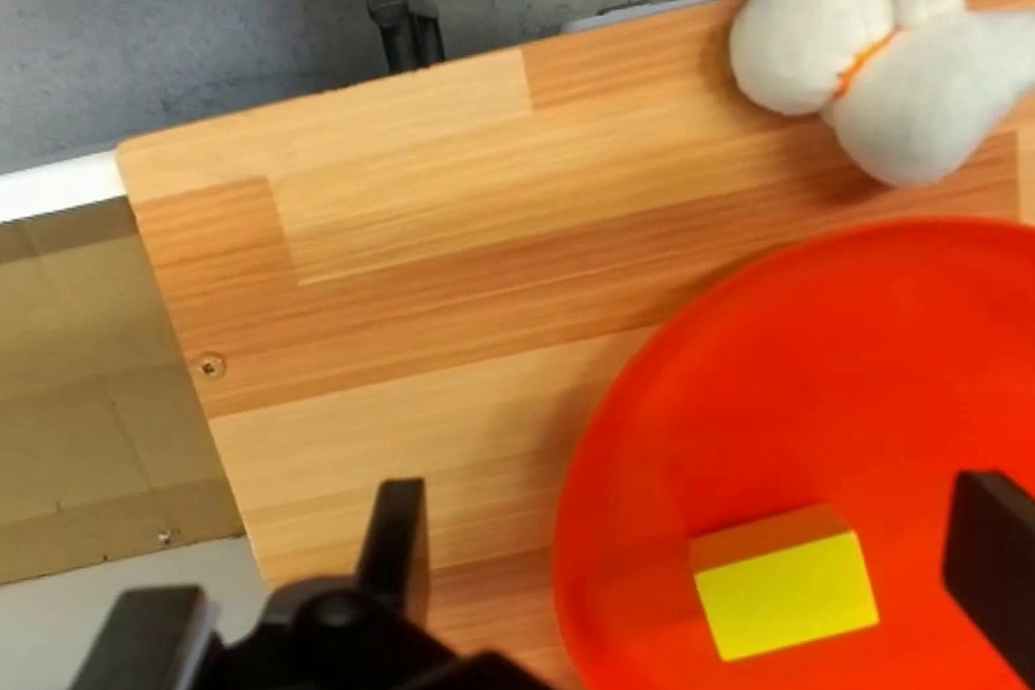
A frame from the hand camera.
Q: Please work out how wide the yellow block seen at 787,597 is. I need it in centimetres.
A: About 4.2 centimetres.
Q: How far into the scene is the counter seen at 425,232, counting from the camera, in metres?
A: About 0.251 metres.
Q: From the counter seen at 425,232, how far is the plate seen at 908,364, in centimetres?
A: About 13.6 centimetres.
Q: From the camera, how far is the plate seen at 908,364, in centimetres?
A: About 26.3 centimetres.
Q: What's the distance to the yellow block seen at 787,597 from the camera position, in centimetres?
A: About 24.5 centimetres.
